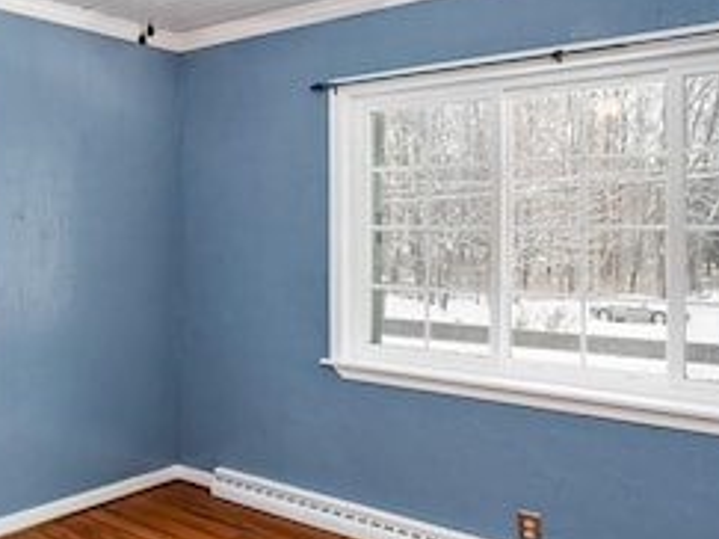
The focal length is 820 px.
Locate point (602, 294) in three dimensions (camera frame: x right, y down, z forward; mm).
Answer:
(845, 84, 3400)

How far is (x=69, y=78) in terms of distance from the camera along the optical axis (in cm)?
366

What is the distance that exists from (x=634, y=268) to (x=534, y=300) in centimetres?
39

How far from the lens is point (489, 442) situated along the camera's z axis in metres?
3.51

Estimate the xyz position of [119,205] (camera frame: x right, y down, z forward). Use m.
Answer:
(-1.21, -0.32, 3.97)

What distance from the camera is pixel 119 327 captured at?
3.99 metres

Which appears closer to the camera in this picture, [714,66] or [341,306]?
[714,66]

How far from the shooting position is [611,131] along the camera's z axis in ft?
11.0

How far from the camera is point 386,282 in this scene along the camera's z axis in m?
3.86

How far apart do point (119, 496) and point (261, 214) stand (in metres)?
1.57

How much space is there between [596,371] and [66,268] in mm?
2254

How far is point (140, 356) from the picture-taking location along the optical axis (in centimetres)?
412

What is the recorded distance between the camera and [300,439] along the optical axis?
3.95 metres

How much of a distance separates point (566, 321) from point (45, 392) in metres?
2.22

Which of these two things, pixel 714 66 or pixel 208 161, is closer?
pixel 714 66

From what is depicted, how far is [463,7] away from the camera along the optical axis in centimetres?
351

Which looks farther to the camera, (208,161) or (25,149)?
(208,161)

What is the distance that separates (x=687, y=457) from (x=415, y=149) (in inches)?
60.6

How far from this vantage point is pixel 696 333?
324 cm

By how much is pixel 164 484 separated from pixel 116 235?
4.39ft

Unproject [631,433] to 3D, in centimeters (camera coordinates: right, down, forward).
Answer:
(90, 57, 327)
